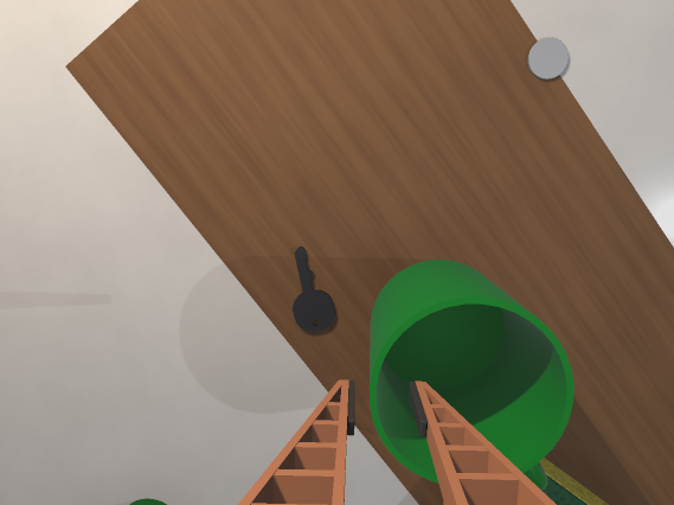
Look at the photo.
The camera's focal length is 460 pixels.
forward gap from the gripper tips along the gripper's pointing direction to the key	13.8 centimetres
the coin in-plane TCP correction	right by 10.1 centimetres, up by 14.1 centimetres
the key L-R distance from jaws	left by 3.7 centimetres
the point at (129, 481) side relative to gripper (left/right)	left
L/R of the mug w.r.t. gripper	right
end effector centering move for the point at (108, 181)	left by 16.3 centimetres, up by 7.2 centimetres
the point at (517, 75) L/R of the gripper	right
the point at (108, 181) approach depth from the jaw tips	14.5 centimetres
